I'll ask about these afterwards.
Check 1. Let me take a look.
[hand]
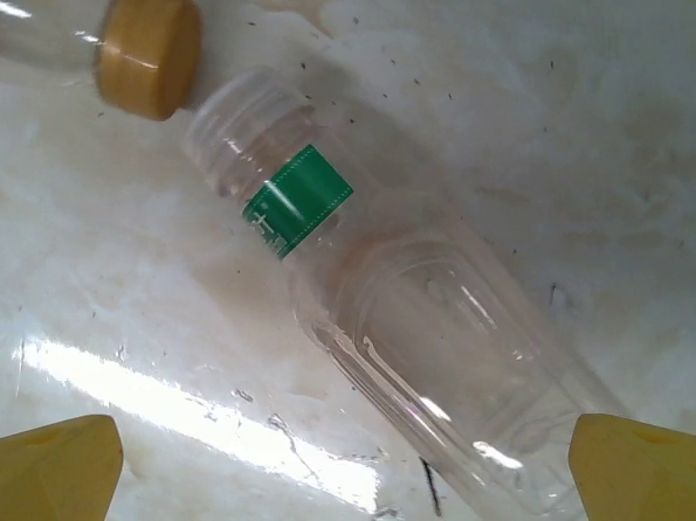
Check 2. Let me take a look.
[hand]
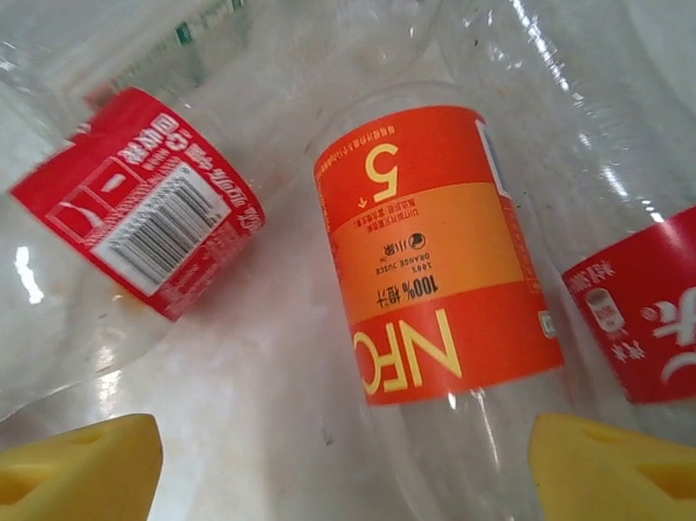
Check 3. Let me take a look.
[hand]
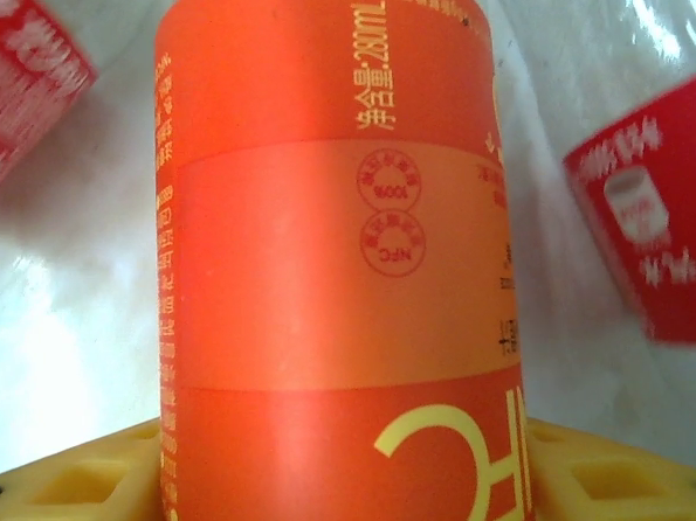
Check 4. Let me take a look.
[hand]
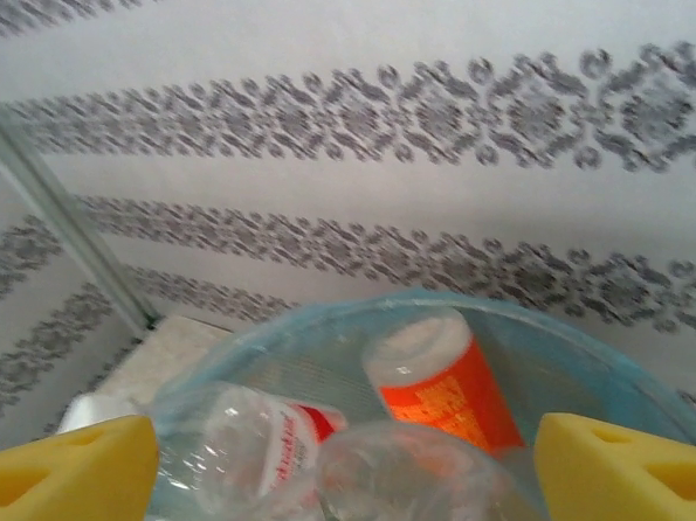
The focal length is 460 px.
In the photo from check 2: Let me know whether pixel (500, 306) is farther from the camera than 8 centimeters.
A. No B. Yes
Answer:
B. Yes
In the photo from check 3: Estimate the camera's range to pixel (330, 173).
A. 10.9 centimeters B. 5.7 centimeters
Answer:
B. 5.7 centimeters
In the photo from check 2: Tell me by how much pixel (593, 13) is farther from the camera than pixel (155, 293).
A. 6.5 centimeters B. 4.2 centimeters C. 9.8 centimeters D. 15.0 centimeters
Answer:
C. 9.8 centimeters
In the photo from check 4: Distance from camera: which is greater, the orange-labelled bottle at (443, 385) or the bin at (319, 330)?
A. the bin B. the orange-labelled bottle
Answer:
A. the bin
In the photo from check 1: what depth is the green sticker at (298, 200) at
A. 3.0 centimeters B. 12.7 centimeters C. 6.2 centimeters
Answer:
B. 12.7 centimeters
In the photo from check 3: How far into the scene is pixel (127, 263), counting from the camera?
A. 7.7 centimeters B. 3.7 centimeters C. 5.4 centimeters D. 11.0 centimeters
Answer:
D. 11.0 centimeters
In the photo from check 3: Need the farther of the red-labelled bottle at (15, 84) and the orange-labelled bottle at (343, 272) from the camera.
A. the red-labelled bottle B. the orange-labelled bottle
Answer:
A. the red-labelled bottle
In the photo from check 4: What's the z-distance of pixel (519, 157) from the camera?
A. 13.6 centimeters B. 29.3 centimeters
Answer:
B. 29.3 centimeters
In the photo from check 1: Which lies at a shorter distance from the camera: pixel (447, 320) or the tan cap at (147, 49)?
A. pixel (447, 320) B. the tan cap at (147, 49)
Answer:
B. the tan cap at (147, 49)
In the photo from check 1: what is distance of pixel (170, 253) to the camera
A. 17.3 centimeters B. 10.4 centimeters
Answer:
A. 17.3 centimeters
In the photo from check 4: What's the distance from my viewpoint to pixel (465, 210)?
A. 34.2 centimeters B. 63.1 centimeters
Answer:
A. 34.2 centimeters
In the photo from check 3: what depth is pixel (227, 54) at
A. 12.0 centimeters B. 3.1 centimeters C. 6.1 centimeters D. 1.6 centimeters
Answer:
C. 6.1 centimeters
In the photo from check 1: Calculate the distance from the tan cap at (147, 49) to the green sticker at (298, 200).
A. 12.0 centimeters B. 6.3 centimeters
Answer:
B. 6.3 centimeters
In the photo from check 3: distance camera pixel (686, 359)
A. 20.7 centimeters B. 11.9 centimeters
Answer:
B. 11.9 centimeters
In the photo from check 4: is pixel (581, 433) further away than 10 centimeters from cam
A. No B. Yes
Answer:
A. No
